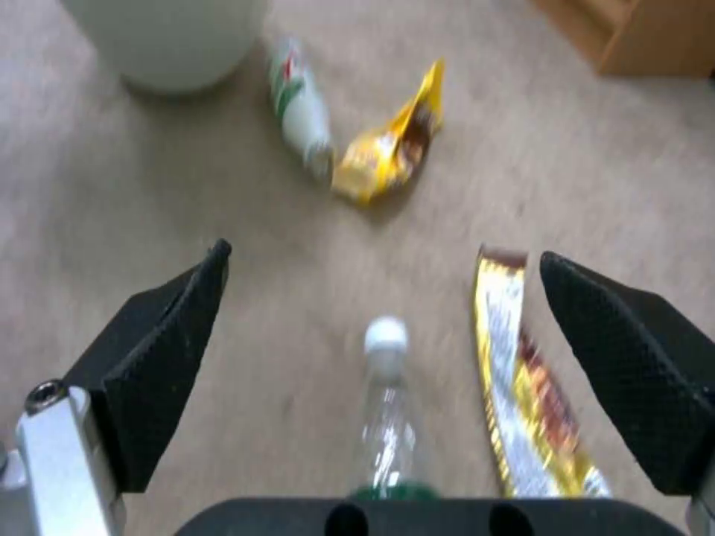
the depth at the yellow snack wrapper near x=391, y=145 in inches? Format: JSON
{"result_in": 13.7}

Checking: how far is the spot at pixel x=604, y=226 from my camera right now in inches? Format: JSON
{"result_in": 14.8}

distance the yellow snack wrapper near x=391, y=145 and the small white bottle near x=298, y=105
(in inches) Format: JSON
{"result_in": 3.7}

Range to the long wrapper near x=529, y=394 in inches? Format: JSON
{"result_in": 9.4}

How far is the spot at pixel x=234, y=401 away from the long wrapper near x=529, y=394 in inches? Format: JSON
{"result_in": 7.4}

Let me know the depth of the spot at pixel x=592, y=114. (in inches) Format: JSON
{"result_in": 19.8}

